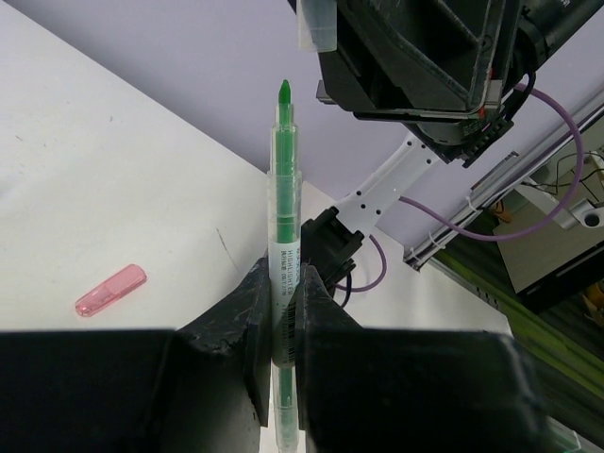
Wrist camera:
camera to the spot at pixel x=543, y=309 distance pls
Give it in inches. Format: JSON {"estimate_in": 125.8}
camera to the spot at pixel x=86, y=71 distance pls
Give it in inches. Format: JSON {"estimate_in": 26.0}
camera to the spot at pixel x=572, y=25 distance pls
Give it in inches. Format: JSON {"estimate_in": 8.0}
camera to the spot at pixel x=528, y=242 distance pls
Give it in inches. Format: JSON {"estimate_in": 134.6}
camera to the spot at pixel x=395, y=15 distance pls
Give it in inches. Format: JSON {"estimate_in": 4.1}
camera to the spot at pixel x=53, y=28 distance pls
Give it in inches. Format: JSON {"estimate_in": 28.0}
